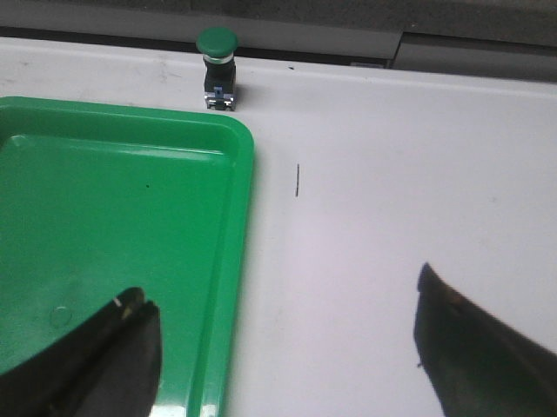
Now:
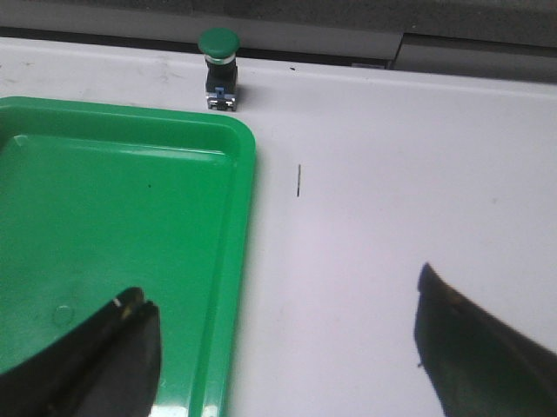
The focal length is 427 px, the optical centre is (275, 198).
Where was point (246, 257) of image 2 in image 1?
[245, 257]
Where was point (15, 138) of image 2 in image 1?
[13, 138]
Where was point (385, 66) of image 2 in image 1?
[385, 65]
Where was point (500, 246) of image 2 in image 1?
[500, 246]
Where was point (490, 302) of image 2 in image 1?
[489, 302]
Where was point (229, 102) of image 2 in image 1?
[227, 101]
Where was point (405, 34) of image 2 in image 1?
[404, 33]
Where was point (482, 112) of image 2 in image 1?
[482, 111]
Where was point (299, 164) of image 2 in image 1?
[298, 164]
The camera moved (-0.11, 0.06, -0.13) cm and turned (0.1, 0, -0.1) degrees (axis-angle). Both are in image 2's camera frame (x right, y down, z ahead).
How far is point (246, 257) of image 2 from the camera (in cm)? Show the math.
Match in image 1: (245, 257)
Lens distortion: small
With the camera's turn undone = (245, 257) rotated by (-0.1, 0, 0.1) degrees = (245, 258)
Disparity in x = 245 - 246 = -1 px, too small to triangulate
Depth: about 36.2 cm
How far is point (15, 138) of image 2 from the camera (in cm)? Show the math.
Match in image 1: (13, 138)
Lens distortion: small
With the camera's turn undone = (13, 138) rotated by (-0.1, 0, 0.1) degrees = (13, 138)
Disparity in x = 13 - 15 = -2 px, too small to triangulate
Depth: about 41.2 cm
